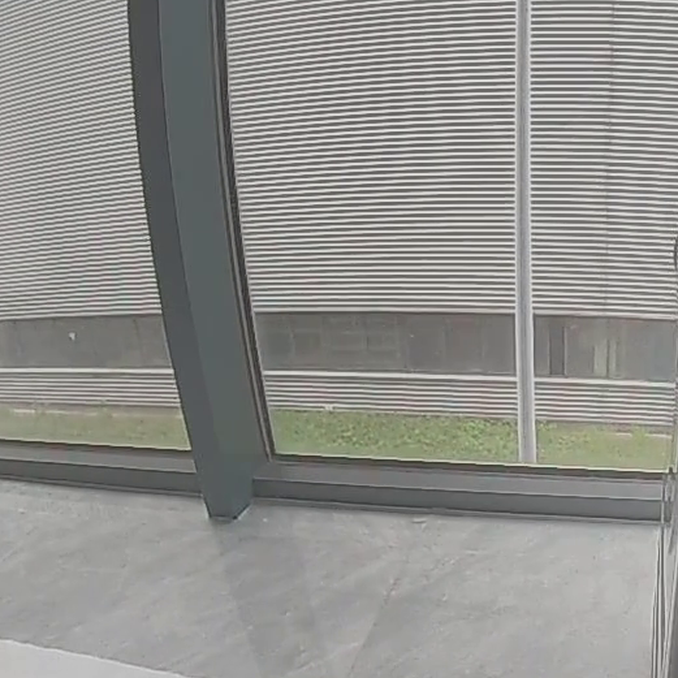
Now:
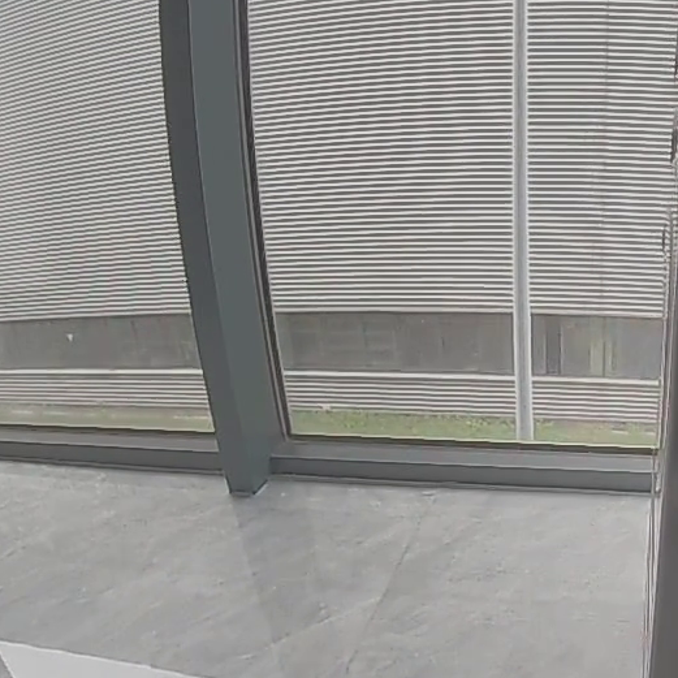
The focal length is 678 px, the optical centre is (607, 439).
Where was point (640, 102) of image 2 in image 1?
[651, 101]
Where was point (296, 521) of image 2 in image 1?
[278, 550]
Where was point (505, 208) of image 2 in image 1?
[507, 208]
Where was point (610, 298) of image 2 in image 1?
[616, 301]
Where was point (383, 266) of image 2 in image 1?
[372, 276]
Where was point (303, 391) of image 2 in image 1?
[297, 392]
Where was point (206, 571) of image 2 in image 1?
[182, 606]
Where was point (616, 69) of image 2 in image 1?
[624, 68]
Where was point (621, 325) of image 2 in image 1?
[627, 327]
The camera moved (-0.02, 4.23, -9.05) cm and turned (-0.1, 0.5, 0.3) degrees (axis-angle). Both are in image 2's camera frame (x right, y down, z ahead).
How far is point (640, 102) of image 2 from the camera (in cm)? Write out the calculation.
Match in image 1: (651, 101)
Lens distortion: too large to triangulate
Estimated depth ≈ 107.5 cm
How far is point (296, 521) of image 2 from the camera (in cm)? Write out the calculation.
Match in image 1: (278, 550)
Lens distortion: too large to triangulate
Estimated depth ≈ 118.9 cm
